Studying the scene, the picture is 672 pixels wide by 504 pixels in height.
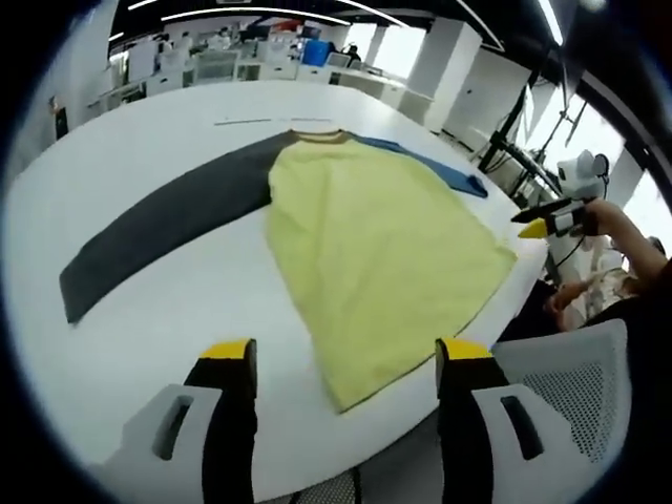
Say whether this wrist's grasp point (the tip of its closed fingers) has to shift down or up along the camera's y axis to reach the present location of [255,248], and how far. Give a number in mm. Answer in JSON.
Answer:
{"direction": "up", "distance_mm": 49}

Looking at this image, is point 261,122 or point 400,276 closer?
point 400,276

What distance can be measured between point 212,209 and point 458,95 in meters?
5.613

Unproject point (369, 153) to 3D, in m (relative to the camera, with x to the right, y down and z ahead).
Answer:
(0.044, -0.179, 0.400)

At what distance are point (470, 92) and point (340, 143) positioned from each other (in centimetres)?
526.3

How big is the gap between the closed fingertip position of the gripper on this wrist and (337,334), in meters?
0.052

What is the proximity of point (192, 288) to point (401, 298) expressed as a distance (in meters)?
0.197

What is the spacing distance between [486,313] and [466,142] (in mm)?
5175

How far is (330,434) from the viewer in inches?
4.66

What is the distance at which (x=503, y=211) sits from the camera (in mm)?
457

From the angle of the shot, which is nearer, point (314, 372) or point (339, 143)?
point (314, 372)

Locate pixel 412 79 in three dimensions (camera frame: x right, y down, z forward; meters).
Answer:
(1.350, -3.425, 3.454)

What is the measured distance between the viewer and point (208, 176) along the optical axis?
252 mm

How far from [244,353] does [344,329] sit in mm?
103

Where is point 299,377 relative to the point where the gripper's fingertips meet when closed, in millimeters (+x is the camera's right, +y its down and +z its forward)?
(-32, 46, 18)

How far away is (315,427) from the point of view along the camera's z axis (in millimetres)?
119

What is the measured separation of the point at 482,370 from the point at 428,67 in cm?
487.0

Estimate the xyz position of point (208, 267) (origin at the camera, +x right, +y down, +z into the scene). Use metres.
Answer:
(-0.126, 0.018, 0.177)

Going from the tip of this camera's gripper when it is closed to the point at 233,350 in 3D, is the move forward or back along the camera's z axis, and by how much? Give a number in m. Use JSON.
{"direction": "back", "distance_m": 0.037}

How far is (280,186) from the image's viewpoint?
0.870 ft

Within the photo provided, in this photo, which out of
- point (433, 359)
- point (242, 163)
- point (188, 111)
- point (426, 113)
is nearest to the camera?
point (433, 359)

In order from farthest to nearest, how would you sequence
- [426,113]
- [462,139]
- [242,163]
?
[462,139], [426,113], [242,163]

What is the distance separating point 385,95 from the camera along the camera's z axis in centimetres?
253.3

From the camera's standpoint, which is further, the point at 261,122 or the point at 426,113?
the point at 426,113

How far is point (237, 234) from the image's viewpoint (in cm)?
20.9

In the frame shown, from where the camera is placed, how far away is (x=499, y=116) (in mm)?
3217

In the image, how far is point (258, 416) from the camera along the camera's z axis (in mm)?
114
